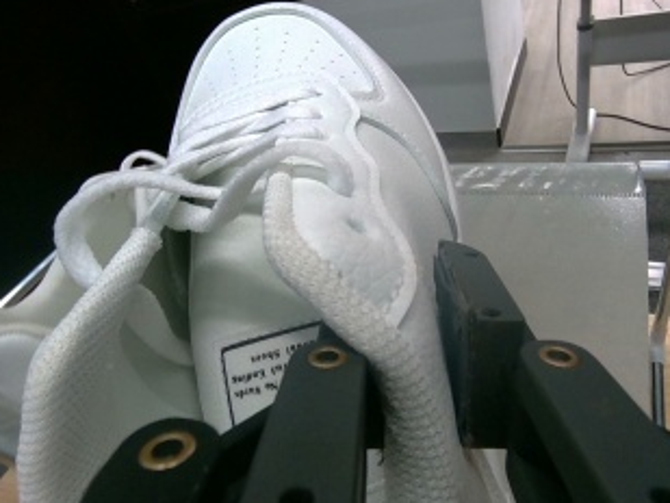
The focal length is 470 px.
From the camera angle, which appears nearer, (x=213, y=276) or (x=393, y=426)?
(x=393, y=426)

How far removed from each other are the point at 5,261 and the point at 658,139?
189.4cm

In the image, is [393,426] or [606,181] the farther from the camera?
[606,181]

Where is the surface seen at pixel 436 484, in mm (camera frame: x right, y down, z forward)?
(16, 37, 74)

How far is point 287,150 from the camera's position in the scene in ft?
0.353

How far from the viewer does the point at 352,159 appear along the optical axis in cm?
11.1

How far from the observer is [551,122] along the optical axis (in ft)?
5.676

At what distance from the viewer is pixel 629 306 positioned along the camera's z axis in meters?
0.216

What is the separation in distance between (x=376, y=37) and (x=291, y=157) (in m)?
1.686

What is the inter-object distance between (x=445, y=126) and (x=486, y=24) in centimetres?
38.8

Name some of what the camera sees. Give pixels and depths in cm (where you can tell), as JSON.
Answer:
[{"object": "tongue label", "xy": [261, 369], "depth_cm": 11.2}, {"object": "white shoe", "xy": [274, 189]}]

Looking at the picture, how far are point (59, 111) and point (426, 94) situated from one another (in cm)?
114.3

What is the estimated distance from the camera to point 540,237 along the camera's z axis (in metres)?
0.265

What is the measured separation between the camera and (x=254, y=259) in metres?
0.118

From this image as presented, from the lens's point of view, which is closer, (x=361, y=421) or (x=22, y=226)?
(x=361, y=421)

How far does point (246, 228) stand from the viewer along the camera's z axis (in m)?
0.122

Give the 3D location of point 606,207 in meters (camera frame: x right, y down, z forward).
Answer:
(0.158, -0.026, 0.262)

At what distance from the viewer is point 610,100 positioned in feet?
5.616
